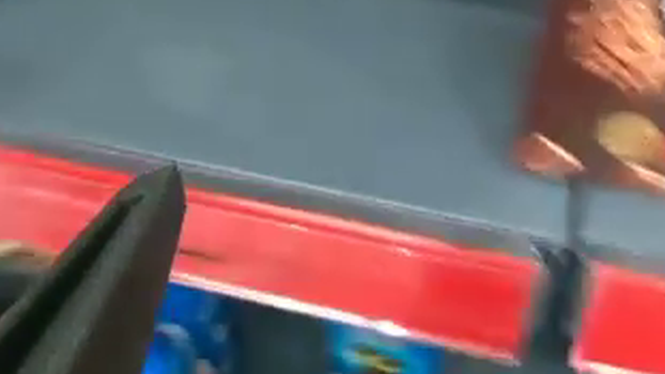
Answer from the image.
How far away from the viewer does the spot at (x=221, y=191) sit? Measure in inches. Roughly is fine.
10
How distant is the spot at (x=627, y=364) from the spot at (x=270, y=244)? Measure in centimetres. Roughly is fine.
14
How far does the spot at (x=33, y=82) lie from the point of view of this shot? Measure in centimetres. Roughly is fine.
31
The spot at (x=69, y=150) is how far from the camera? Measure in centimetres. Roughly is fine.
28
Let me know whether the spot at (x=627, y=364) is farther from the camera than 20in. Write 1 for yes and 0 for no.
0
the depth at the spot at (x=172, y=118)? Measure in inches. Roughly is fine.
11
